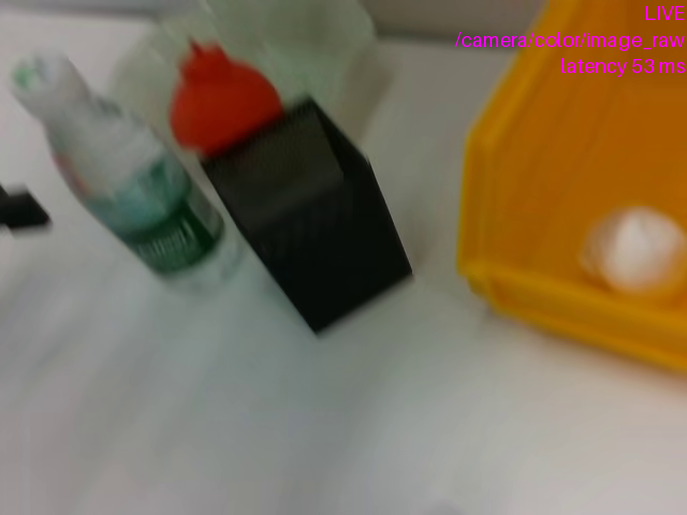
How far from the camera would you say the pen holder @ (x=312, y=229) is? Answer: 12.8 inches
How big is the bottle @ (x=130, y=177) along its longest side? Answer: 5.8 inches
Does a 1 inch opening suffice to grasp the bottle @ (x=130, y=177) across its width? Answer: nope
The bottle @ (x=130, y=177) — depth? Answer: 14.0 inches
